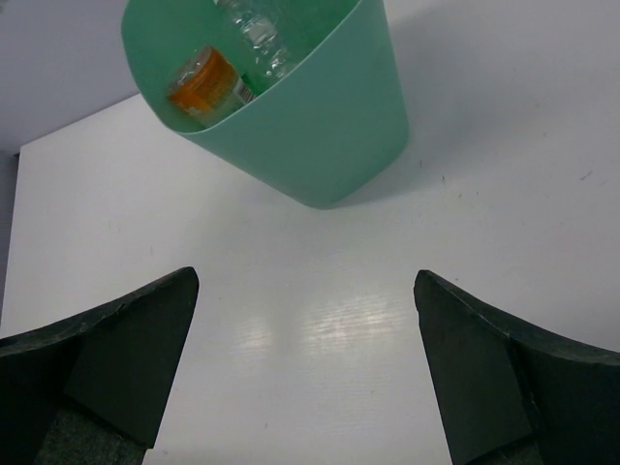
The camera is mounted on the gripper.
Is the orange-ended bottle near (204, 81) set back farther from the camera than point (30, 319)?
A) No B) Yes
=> A) No
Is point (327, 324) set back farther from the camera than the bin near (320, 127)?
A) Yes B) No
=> A) Yes
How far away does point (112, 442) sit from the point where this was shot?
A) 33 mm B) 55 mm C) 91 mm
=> C) 91 mm
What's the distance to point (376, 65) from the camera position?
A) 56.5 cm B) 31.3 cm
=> B) 31.3 cm
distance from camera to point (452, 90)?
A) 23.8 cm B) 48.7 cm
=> B) 48.7 cm
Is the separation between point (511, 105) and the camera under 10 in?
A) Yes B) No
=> B) No
